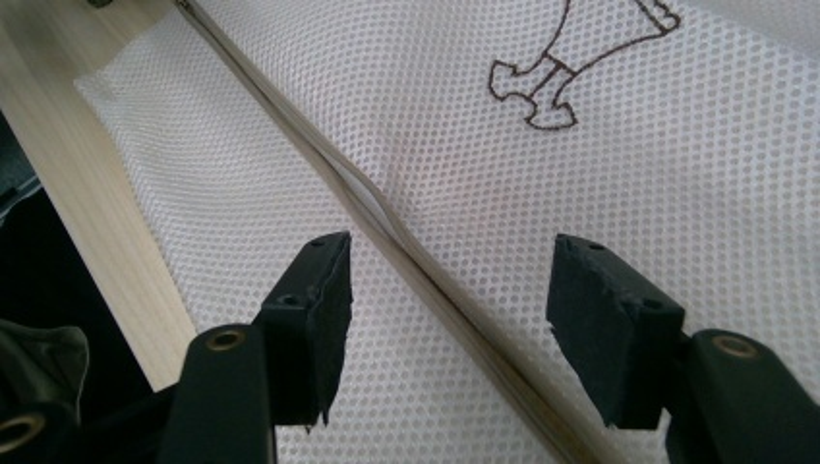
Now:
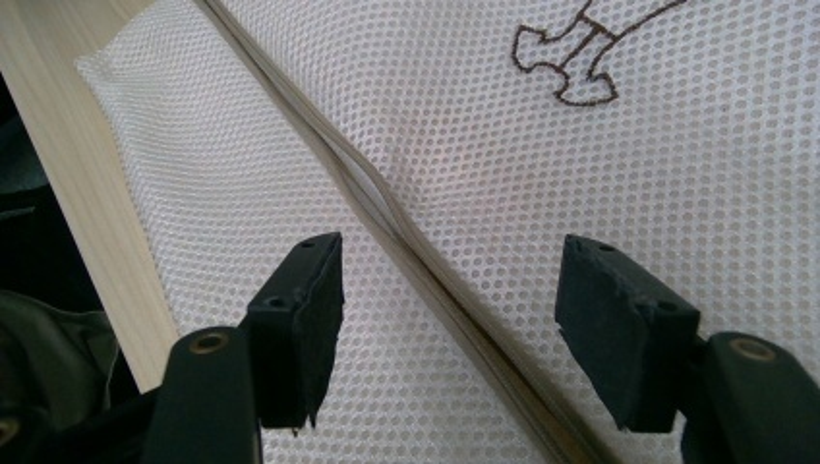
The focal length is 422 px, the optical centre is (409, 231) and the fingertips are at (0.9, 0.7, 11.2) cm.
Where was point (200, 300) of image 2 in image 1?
[216, 302]
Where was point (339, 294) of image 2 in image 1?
[348, 293]
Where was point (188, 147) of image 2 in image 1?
[193, 163]
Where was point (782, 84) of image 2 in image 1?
[704, 116]
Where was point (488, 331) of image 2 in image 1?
[484, 330]
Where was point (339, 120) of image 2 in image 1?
[338, 140]
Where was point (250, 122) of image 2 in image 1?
[253, 141]
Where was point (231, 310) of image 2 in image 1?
[245, 310]
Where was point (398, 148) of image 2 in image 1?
[392, 165]
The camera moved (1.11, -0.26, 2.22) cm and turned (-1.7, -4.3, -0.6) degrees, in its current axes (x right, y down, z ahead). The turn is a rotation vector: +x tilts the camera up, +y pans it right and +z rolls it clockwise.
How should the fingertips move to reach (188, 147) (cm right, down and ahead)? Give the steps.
Match in image 1: (193, 163)
Lens distortion: small
Corrected for the turn = (193, 163) rotated by (1.7, 4.3, 0.6) degrees = (231, 151)
Disparity in x = 231 - 188 = 43 px
Pixels from centre = 231 - 409 = -178 px
Depth = (focal length * move right - pixels from centre * move ahead) / disparity = (422 * 1.11 - (-178) * 2.22) / 43 = (468.42 - (-395.16)) / 43 = 863.58 / 43 = 20.1 cm
Right of the camera = (x - centre x) * depth / focal length = (188 - 409) * 20.1 / 422 = -10.5 cm
Down from the camera = (y - centre y) * depth / focal length = (147 - 231) * 20.1 / 422 = -4.0 cm
From the fingertips = (right, down, depth) - fingertips = (-10.5, -4.0, 20.1) - (0.9, 0.7, 11.2) = (-11.4, -4.7, 8.9) cm
Would closing now pinch that exact spot? no
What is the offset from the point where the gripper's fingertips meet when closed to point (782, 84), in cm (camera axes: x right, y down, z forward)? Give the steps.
Match in image 1: (704, 116)
Lens distortion: small
Corrected for the turn = (704, 116) rotated by (1.7, 4.3, 0.6) degrees = (758, 99)
Disparity in x = 758 - 782 = -24 px
Pixels from centre = 758 - 409 = 349 px
Depth = (focal length * move right - pixels from centre * move ahead) / disparity = (422 * 1.11 - 349 * 2.22) / (-24) = (468.42 - 774.78) / (-24) = -306.36 / (-24) = 12.8 cm
Right of the camera = (x - centre x) * depth / focal length = (782 - 409) * 12.8 / 422 = 11.3 cm
Down from the camera = (y - centre y) * depth / focal length = (84 - 231) * 12.8 / 422 = -4.5 cm
From the fingertips = (right, down, depth) - fingertips = (11.3, -4.5, 12.8) - (0.9, 0.7, 11.2) = (10.4, -5.2, 1.6) cm
Would closing now pinch that exact spot? no
